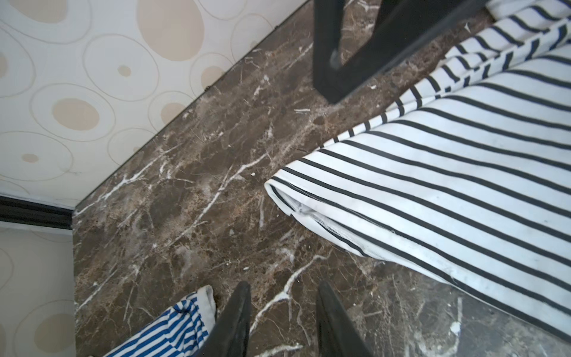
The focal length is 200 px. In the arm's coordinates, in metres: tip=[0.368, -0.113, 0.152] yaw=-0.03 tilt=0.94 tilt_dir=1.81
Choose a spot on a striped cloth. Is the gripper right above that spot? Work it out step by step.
Striped cloth: at (439, 190)
Spot straight below the gripper: (328, 281)
Error right in the picture ≈ 0.119 m
Error up in the picture ≈ 0.078 m
Picture right, in the arm's axes = (cos(yaw), sin(yaw)) = (cos(-0.03), sin(-0.03)) = (1.000, -0.030)
Picture up, in the arm's axes = (-sin(yaw), cos(yaw)) = (0.030, 1.000)
Move = error right × picture right + error up × picture up = 0.119 × (1.000, -0.030) + 0.078 × (0.030, 1.000) = (0.121, 0.074) m
New position = tip + move = (0.368, -0.113) + (0.121, 0.074) = (0.489, -0.039) m
Length of the move = √(0.121² + 0.074²) = 0.142 m
Lined up (within 0.02 m)? 0.142 ≥ 0.02, so no
